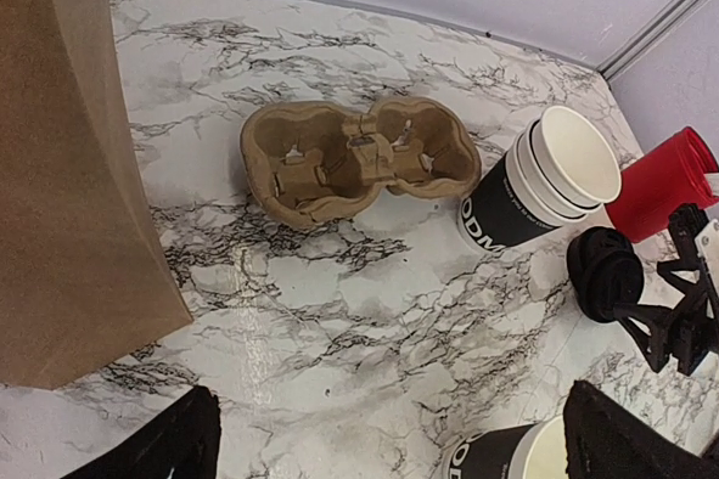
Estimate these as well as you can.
Prompt: If an object at the centre and the paper bag at 63,142 were listed from left to right, would the paper bag at 63,142 be listed after or before the centre object?
Options: before | after
Response: before

Prompt: Which half of the picture would contain the part of the paper bag at 63,142, right or left, after a flip that keeps the left and right edges where they are?
Options: right | left
Response: left

